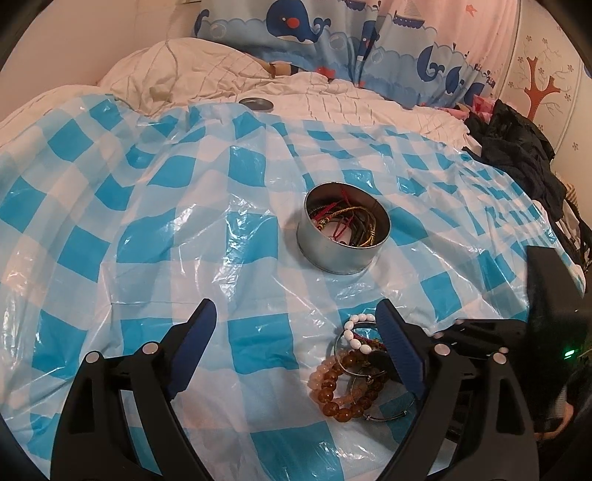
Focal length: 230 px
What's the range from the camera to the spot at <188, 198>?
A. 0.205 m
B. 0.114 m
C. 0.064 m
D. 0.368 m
A.
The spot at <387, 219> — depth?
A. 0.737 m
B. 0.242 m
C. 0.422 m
B.
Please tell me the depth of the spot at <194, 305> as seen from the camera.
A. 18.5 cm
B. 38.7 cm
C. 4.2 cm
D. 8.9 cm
A.
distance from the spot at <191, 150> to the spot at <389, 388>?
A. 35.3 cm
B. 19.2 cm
A.
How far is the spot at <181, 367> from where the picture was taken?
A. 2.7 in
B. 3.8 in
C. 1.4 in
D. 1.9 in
A.
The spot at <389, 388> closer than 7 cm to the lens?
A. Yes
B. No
B.
